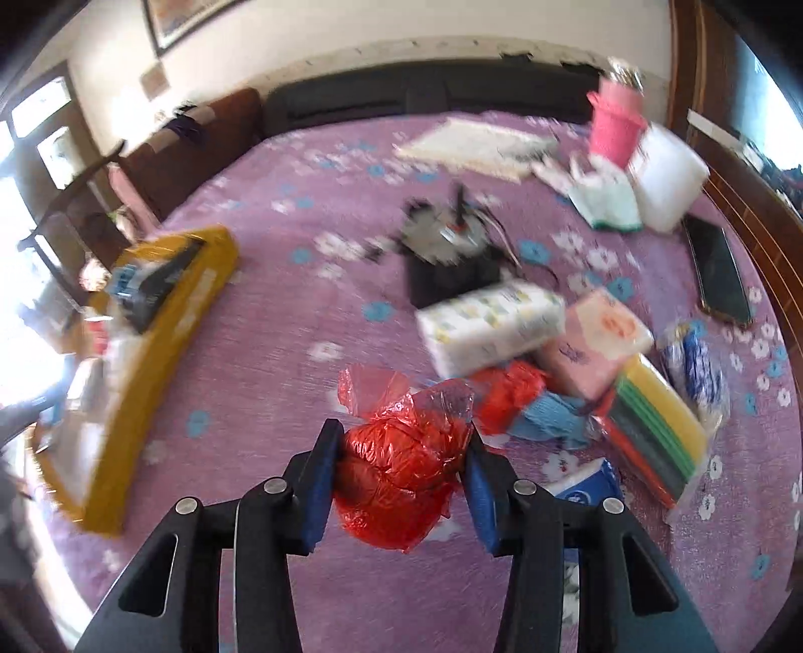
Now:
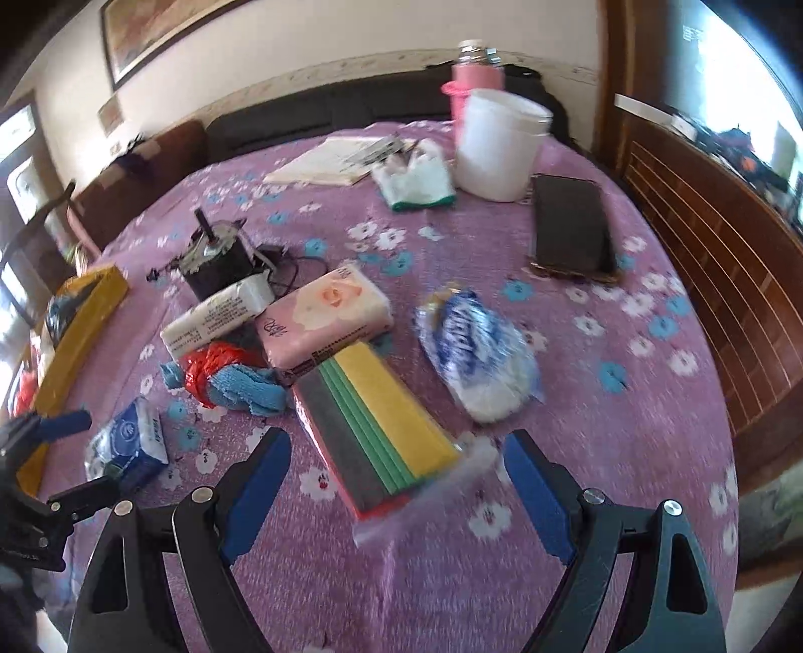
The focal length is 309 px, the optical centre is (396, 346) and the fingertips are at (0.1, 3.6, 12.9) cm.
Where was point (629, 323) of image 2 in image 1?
[756, 363]
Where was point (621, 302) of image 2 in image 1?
[750, 344]
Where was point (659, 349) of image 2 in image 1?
[772, 386]
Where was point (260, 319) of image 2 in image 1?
[553, 340]
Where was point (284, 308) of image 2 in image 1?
[570, 331]
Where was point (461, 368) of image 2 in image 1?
[708, 398]
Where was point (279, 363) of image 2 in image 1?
[593, 394]
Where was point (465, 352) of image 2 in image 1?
[710, 386]
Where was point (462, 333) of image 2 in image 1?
[707, 371]
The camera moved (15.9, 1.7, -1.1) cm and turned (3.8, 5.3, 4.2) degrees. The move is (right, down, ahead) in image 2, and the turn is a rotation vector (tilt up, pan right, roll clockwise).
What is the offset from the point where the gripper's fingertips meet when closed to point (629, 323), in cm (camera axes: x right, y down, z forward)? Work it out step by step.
In image 1: (756, 363)
Lens distortion: too large to triangulate
Estimated depth: about 17.0 cm
Right of the camera: about 16.3 cm
Down from the camera: about -1.6 cm
From the fingertips = (right, down, depth) - fingertips = (16.3, -1.6, 17.0) - (0.1, 3.6, 12.9) = (16.2, -5.2, 4.1) cm
Would the fingertips close on that exact spot? no
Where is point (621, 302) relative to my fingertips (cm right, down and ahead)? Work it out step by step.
In image 1: (750, 344)
Lens distortion: too large to triangulate
Estimated depth: about 18.3 cm
Right of the camera: about 16.6 cm
Down from the camera: about -3.3 cm
From the fingertips = (right, down, depth) - fingertips = (16.6, -3.3, 18.3) - (0.1, 3.6, 12.9) = (16.5, -6.9, 5.4) cm
Would the fingertips close on that exact spot? no
